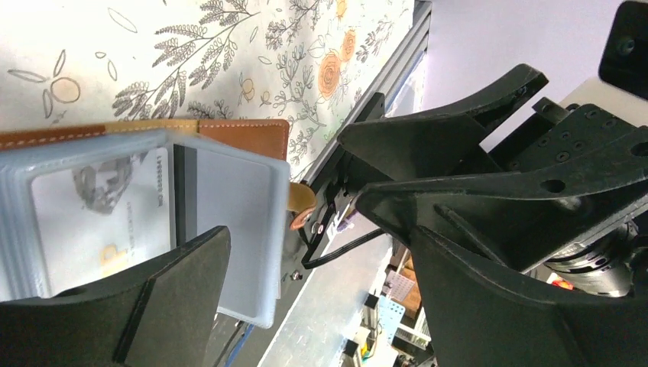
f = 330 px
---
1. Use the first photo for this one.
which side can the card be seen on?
left
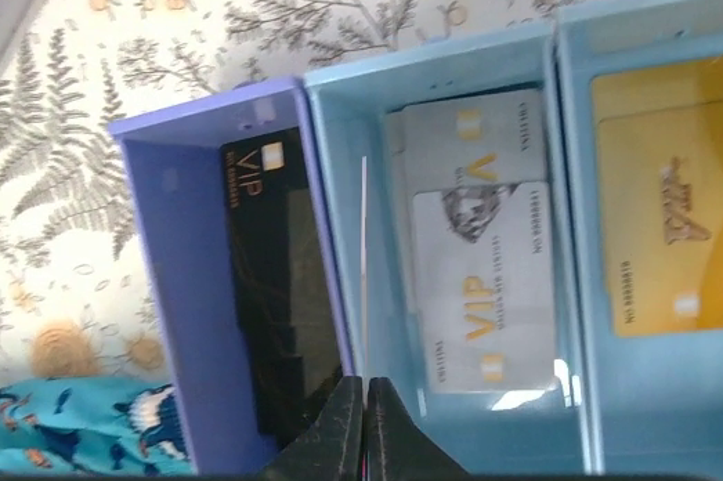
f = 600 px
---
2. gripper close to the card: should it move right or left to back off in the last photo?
left
